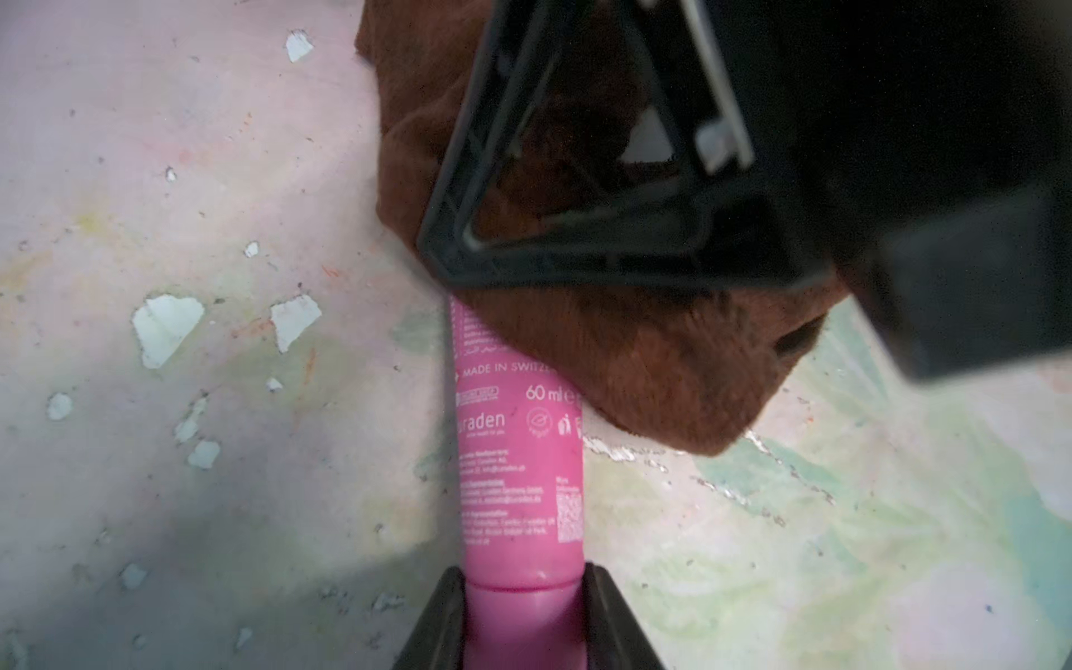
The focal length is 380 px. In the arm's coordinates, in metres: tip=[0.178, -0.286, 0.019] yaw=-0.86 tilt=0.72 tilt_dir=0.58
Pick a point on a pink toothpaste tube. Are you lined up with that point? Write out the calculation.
Pink toothpaste tube: at (520, 464)
Where the gripper would land if lowered vertically: (525, 569)
Offset right in the image ~ -0.003 m
Offset up in the image ~ 0.024 m
Image right, in the arm's axes = (cos(yaw), sin(yaw)) = (cos(-0.86), sin(-0.86)) = (0.652, -0.758)
Image up, in the arm's axes = (-sin(yaw), cos(yaw)) = (0.758, 0.652)
Move = offset right * image right + offset up * image up = -0.003 * (0.652, -0.758) + 0.024 * (0.758, 0.652) = (0.016, 0.018) m
Target = tip + move = (0.178, -0.286) + (0.016, 0.018) = (0.194, -0.268) m
Length of the move = sqrt(0.016**2 + 0.018**2) = 0.024 m
Lined up (within 0.02 m)? 0.024 >= 0.02, so no
